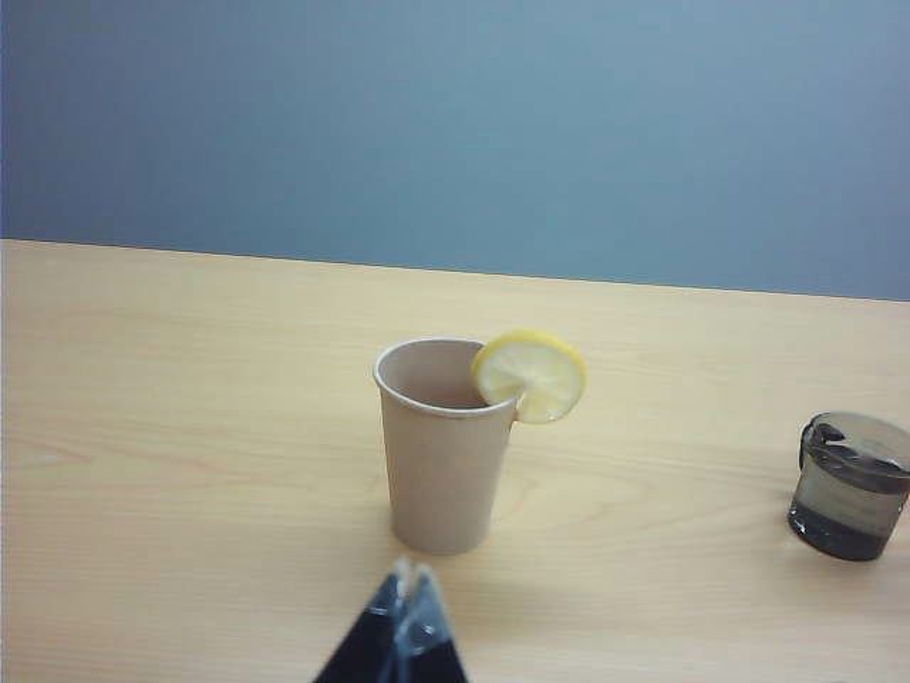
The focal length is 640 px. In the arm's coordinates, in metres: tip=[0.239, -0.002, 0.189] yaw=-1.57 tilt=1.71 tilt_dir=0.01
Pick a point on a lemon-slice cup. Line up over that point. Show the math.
Lemon-slice cup: at (445, 444)
Going straight down, the gripper lands: below the picture
Gap right in the picture ≈ 0.000 m
Gap up in the picture ≈ 0.182 m
Picture right, in the arm's axes = (cos(yaw), sin(yaw)) = (cos(-1.57), sin(-1.57)) = (0.001, -1.000)
Picture up, in the arm's axes = (-sin(yaw), cos(yaw)) = (1.000, 0.001)
Move = gap right × picture right + gap up × picture up = 0.000 × (0.001, -1.000) + 0.182 × (1.000, 0.001) = (0.182, 0.000) m
Goal = tip + move = (0.239, -0.002) + (0.182, 0.000) = (0.421, -0.002) m
Length of the move = √(0.182² + 0.000²) = 0.182 m
Lined up before the move (within 0.02 m)? 0.182 ≥ 0.02, so no
